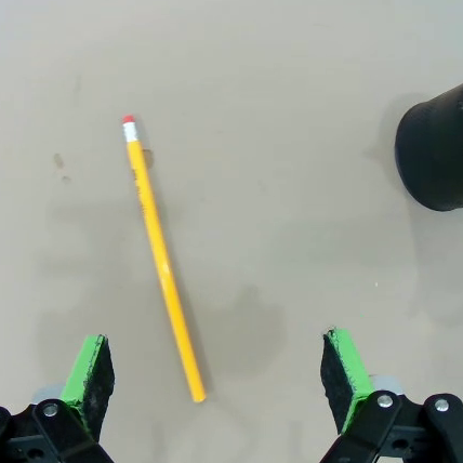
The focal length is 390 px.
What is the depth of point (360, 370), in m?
0.11
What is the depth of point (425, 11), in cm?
24.7
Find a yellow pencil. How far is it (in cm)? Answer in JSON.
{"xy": [135, 155], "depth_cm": 23.3}
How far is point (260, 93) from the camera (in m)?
0.24
